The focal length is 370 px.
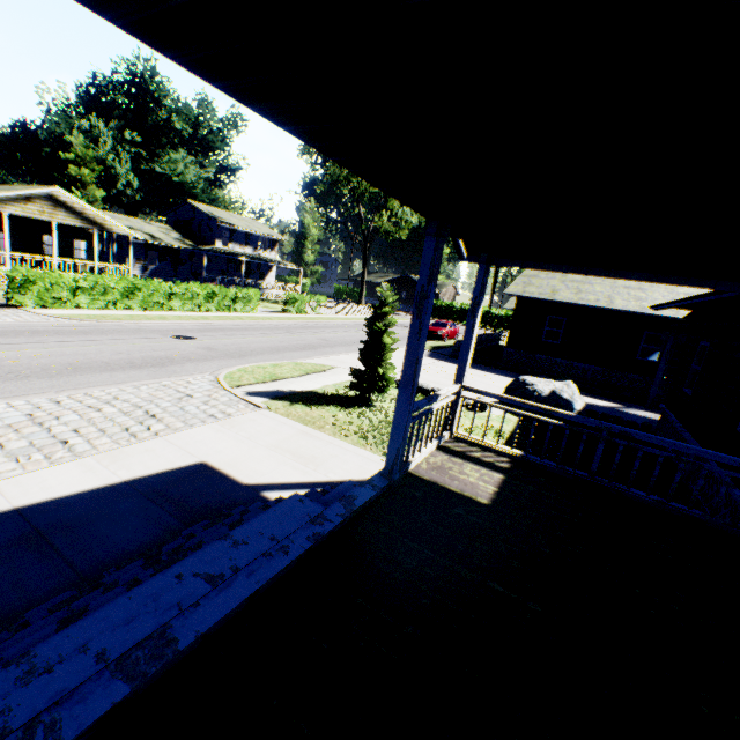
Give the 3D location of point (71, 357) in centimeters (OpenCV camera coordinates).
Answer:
(-933, -38, 1155)

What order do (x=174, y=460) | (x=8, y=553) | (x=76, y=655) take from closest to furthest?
(x=76, y=655)
(x=8, y=553)
(x=174, y=460)

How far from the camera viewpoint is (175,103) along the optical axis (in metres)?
55.5

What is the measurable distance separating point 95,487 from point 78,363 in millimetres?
7366

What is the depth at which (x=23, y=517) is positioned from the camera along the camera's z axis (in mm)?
4867

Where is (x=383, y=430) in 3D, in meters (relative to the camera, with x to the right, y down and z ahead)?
(0.35, 1.60, 9.77)

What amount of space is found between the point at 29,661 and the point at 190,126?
6941 centimetres

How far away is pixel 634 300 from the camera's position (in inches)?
832

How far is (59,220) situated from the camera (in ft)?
84.0

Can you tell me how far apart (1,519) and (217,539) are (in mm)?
3555

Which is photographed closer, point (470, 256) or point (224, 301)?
point (470, 256)

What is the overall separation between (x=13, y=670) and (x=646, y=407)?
21734mm

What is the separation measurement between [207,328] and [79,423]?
44.1 feet

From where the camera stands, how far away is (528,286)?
2383 cm

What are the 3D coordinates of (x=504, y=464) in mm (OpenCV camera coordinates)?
(2344, 1640, 6438)

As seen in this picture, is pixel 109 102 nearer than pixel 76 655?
No

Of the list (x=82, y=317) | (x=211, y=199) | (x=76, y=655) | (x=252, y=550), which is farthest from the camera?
(x=211, y=199)

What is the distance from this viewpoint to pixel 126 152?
5225cm

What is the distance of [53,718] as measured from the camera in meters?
2.03

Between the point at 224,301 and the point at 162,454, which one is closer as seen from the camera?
the point at 162,454

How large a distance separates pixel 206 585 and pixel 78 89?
73.2 meters

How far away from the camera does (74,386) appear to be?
30.6 feet

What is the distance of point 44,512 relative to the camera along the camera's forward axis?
5008 millimetres
